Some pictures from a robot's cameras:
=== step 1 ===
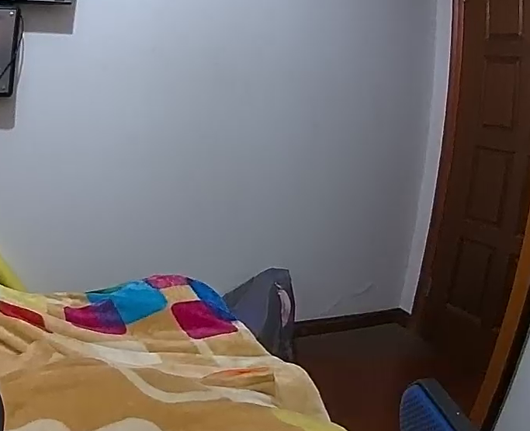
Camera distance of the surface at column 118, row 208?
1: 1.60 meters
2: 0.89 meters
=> 1
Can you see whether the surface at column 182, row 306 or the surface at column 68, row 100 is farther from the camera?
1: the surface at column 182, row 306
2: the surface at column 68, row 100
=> 2
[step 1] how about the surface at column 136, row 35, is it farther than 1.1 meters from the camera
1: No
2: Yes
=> 2
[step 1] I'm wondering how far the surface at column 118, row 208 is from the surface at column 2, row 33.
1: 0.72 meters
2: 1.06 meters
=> 1
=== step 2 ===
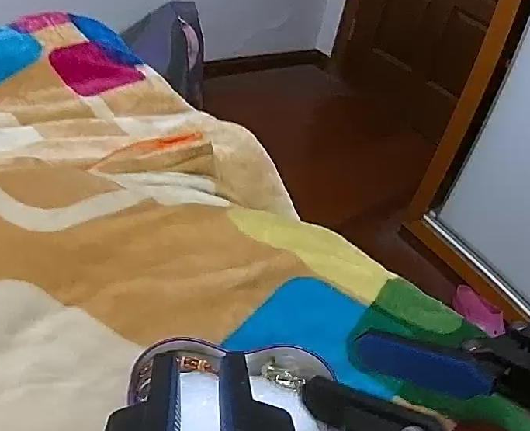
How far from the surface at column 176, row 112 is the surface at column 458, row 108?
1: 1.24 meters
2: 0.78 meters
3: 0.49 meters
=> 2
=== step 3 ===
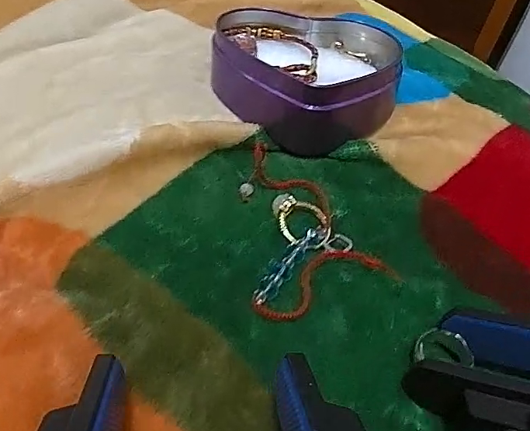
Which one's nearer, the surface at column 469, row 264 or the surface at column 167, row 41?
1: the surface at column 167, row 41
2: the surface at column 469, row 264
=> 2
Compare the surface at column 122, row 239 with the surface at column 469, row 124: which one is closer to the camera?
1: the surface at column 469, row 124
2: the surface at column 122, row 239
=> 2
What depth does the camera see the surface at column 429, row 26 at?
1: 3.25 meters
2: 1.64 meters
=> 2
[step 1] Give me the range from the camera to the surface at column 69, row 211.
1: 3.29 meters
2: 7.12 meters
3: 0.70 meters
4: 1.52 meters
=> 4
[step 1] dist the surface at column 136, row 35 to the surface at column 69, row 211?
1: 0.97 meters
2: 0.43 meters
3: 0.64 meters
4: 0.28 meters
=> 3
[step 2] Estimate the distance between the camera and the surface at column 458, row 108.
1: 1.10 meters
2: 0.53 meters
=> 1
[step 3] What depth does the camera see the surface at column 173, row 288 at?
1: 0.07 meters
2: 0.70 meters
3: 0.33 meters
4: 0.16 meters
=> 4
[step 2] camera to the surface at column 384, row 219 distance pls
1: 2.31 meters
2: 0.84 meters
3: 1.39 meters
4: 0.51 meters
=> 3
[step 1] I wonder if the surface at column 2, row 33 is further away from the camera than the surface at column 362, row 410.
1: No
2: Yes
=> 1
